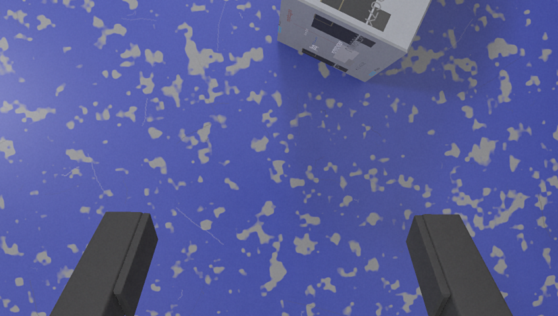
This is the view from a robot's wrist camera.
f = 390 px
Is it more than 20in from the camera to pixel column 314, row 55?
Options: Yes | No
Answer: No
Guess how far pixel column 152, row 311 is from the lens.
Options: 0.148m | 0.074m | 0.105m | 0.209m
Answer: 0.209m
